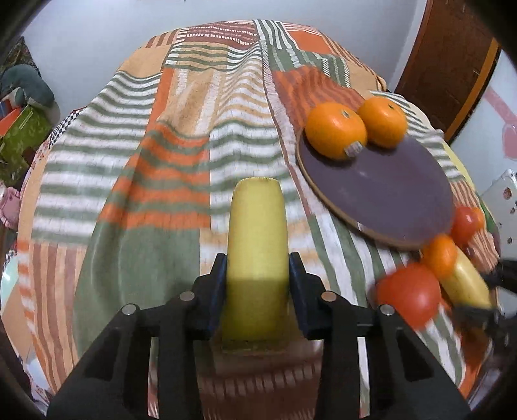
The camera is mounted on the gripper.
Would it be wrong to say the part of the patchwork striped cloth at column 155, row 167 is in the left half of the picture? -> No.
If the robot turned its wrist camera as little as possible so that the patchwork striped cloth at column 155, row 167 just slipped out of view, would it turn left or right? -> Right.
